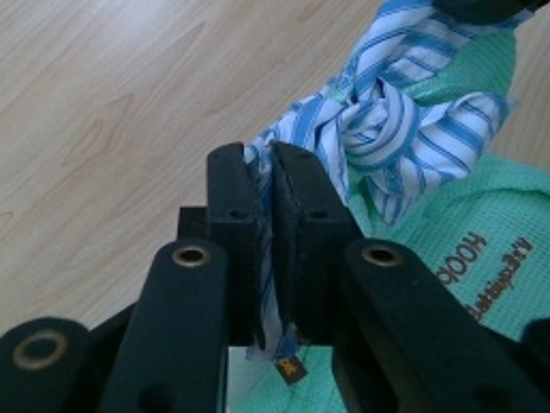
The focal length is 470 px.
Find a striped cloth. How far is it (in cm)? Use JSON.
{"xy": [396, 144], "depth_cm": 11.8}
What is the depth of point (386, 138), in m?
0.117
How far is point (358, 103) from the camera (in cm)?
11.6
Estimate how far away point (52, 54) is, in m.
0.316
